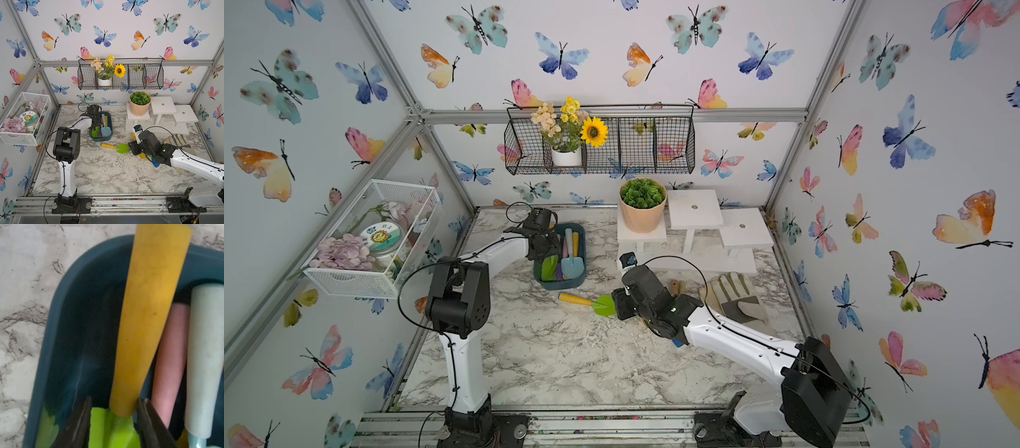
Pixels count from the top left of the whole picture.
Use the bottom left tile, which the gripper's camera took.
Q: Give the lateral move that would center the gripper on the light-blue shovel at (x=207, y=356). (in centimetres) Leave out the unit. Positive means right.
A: 6.7
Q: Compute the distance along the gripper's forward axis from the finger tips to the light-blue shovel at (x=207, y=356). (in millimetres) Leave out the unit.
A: 25
